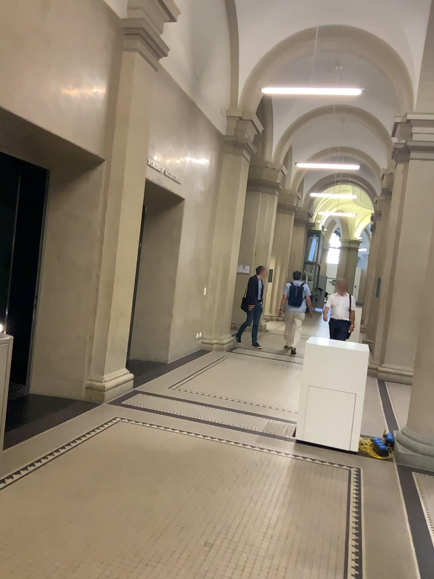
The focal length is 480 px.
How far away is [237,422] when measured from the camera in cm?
495

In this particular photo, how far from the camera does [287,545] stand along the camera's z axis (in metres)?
2.88

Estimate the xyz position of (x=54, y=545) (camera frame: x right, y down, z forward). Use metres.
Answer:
(-0.88, 1.43, 2.62)

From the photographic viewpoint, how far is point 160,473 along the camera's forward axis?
12.1 ft

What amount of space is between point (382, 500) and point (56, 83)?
4444 millimetres

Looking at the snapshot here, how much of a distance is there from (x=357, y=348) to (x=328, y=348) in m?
0.28

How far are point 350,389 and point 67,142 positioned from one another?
363 cm

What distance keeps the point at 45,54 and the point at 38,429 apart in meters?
3.27

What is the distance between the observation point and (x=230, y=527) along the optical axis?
3.01 metres

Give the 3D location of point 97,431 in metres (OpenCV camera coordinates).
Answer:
(-1.08, 1.35, 4.35)

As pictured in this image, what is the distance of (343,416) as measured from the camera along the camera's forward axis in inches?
184

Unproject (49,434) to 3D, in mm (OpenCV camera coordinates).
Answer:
(-1434, 1301, 4141)

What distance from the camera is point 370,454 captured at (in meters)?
4.54

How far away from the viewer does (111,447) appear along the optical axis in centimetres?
403

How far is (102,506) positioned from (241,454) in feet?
4.97

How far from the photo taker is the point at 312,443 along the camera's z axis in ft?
15.2

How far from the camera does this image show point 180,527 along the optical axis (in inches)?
116
